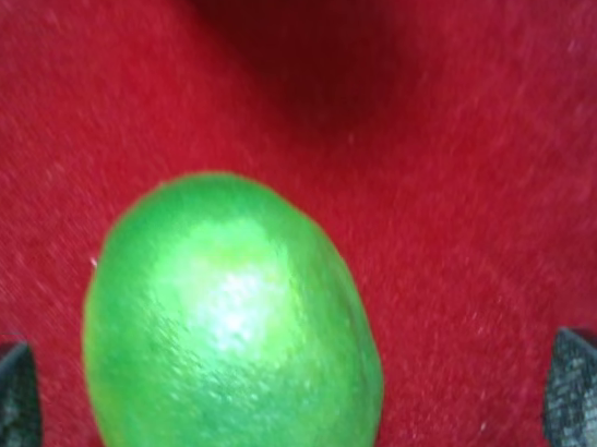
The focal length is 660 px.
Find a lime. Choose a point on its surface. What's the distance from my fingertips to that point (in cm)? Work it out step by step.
Where the fingertips would meet: pixel (287, 379), depth ≈ 12.0 cm
Lime: pixel (234, 333), depth ≈ 12.5 cm
Forward = object depth - fingertip depth = 12.5 - 12.0 = 0.5 cm
Right of the fingertips ≈ -1.0 cm
Down from the fingertips ≈ -0.8 cm
Distance = √(forward² + right² + down²) = √(0.5² + (-1.0)² + (-0.8)²) = 1.4 cm
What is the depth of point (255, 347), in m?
0.124
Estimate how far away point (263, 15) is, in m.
0.201
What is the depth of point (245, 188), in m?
0.148
